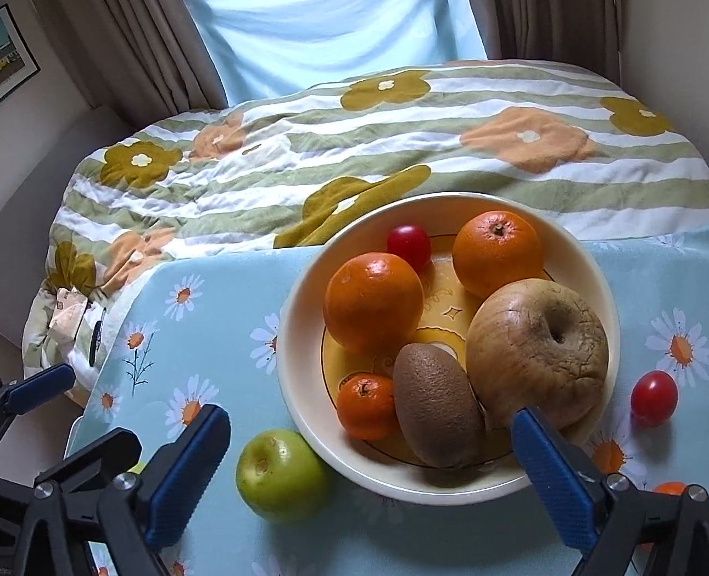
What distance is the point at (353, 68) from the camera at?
1.210m

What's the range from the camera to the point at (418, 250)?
0.226m

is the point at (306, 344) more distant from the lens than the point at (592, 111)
No

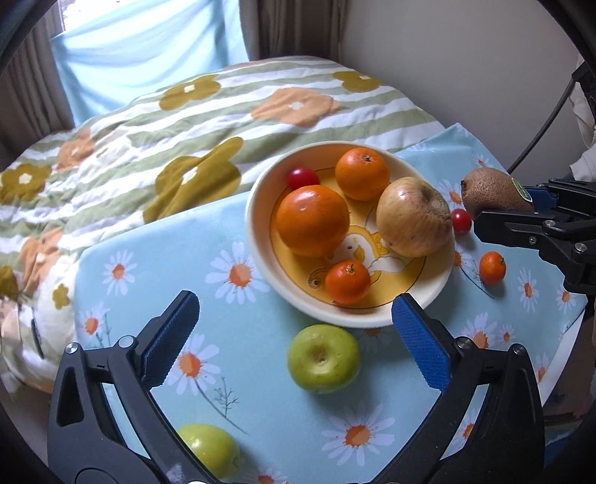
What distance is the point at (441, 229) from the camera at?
0.156m

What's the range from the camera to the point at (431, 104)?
0.772m

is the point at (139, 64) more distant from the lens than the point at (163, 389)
Yes

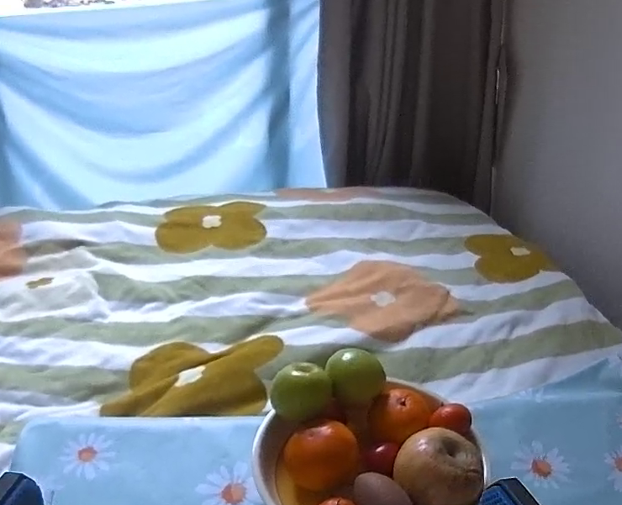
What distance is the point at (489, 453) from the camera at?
0.446m

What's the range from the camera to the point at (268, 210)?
1.293m

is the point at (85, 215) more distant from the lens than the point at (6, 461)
Yes

